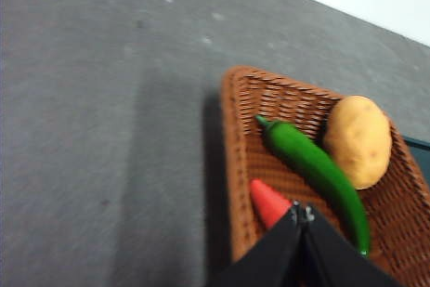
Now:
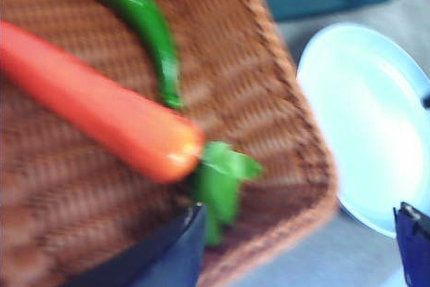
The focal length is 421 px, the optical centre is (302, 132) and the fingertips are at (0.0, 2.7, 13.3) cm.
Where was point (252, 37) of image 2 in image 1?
out of view
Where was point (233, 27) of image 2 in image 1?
[415, 228]
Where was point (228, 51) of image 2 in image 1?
[410, 246]
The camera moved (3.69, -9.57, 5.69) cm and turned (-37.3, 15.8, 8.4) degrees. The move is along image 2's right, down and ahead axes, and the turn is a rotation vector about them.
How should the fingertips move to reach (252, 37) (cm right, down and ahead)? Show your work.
Same point in image 1: out of view, so can't triangulate
Estimated depth ~ 29.4 cm
Right of the camera = (x - centre x) * depth / focal length = (252 - 302) * 29.4 / 421 = -3.5 cm
Down from the camera = (y - centre y) * depth / focal length = (37 - 132) * 29.4 / 421 = -6.6 cm
From the fingertips = (right, down, depth) - fingertips = (-3.5, -6.6, 29.4) - (0.0, 2.7, 13.3) = (-3.5, -9.3, 16.1) cm
Between the fingers? no
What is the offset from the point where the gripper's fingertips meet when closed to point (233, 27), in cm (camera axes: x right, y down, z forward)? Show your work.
Same point in image 1: (415, 228)
Lens distortion: small
Without the rotation = (415, 228) rotated by (37.3, -15.8, -8.4) degrees = (288, -69)
Shift in y = -69 - 27 = -96 px
Pixels from centre = -69 - 132 = -201 px
Depth = (focal length * move down - pixels from centre * move ahead) / shift = (421 * (-9.57) - (-201) * 5.69) / (-96) = (-4028.97 - (-1143.69)) / (-96) = -2885.28 / (-96) = 30.1 cm
Right of the camera = (x - centre x) * depth / focal length = (233 - 302) * 30.1 / 421 = -4.9 cm
Down from the camera = (y - centre y) * depth / focal length = (27 - 132) * 30.1 / 421 = -7.5 cm
From the fingertips = (right, down, depth) - fingertips = (-4.9, -7.5, 30.1) - (0.0, 2.7, 13.3) = (-4.9, -10.2, 16.8) cm
Between the fingers? no
